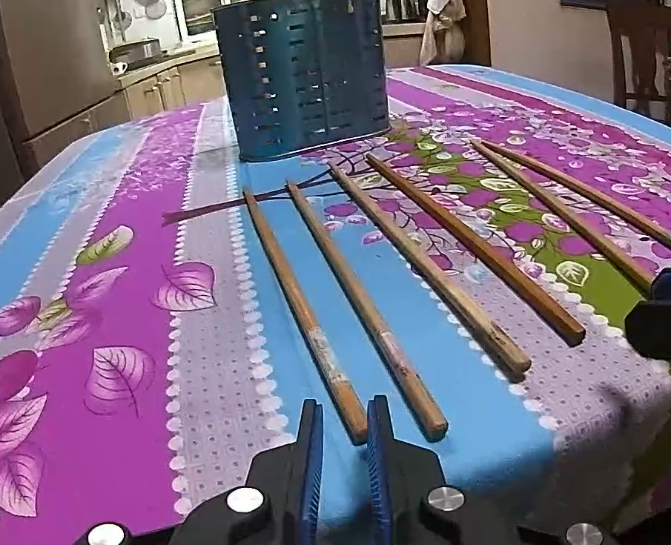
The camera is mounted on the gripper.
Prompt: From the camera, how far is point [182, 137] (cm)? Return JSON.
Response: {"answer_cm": 53.6}

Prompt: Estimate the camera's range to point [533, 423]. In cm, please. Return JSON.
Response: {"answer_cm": 13.1}

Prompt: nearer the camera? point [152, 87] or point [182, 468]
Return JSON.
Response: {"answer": "point [182, 468]"}

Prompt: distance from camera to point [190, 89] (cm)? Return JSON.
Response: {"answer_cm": 294.1}

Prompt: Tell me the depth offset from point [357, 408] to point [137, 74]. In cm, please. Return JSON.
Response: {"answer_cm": 171.0}

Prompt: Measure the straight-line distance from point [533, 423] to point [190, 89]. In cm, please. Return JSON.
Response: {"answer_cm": 330.3}

